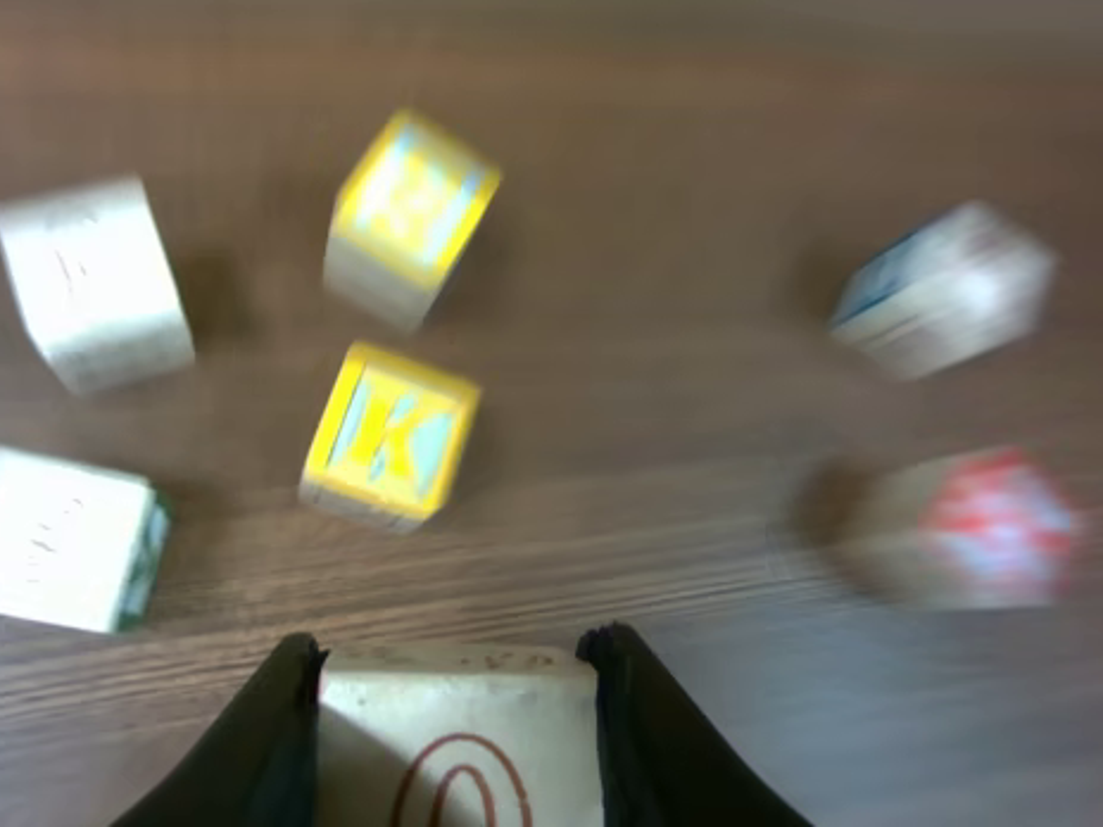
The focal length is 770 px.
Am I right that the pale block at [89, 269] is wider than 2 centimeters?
yes
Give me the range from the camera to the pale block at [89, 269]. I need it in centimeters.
around 17.0 centimeters
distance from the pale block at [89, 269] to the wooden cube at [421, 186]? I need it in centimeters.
around 8.0 centimeters
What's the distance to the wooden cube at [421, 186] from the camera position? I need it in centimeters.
around 19.3 centimeters
